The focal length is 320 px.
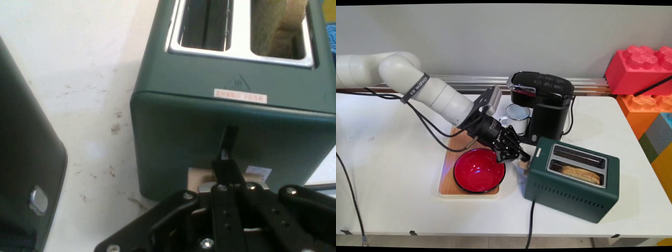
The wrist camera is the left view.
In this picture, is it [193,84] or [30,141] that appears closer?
[193,84]

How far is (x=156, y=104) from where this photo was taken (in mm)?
186

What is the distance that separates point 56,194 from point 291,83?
0.24 metres

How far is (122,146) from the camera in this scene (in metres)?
0.36

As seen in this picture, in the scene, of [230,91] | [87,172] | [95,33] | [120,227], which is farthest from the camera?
[95,33]

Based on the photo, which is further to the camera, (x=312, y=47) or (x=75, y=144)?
(x=75, y=144)

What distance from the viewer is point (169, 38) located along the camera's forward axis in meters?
0.21

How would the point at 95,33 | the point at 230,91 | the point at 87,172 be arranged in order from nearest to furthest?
1. the point at 230,91
2. the point at 87,172
3. the point at 95,33

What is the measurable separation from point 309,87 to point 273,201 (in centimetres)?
9.2

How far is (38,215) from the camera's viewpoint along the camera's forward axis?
0.27m

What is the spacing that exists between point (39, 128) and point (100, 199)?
9.5 cm

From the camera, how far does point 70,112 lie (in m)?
0.38

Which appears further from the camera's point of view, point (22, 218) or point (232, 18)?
point (22, 218)

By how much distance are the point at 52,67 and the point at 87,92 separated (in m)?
0.07

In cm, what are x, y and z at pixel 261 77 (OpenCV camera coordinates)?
(5.6, -2.9, 19.1)

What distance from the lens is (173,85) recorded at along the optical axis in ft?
0.62

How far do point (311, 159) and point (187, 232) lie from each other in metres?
0.11

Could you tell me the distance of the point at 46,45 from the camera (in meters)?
0.45

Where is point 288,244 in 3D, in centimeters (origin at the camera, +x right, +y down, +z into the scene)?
(3.6, 3.6, 9.7)

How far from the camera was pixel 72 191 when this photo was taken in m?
0.33

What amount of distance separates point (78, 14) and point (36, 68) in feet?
0.40

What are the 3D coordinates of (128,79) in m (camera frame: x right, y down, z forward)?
(-0.053, -0.062, 0.418)

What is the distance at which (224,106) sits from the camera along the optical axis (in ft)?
0.59
